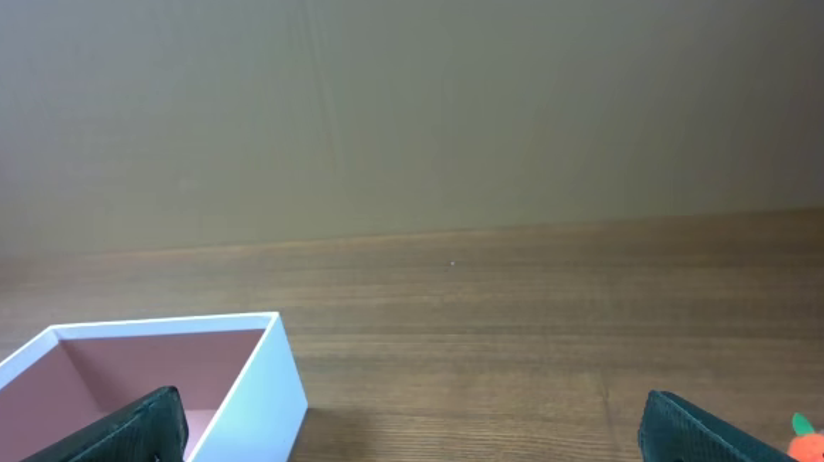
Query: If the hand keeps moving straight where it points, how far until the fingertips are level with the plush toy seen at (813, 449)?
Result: approximately 0.096 m
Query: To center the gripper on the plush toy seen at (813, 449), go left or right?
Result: right
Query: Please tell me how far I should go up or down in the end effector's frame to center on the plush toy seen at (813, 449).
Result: down 0.121 m
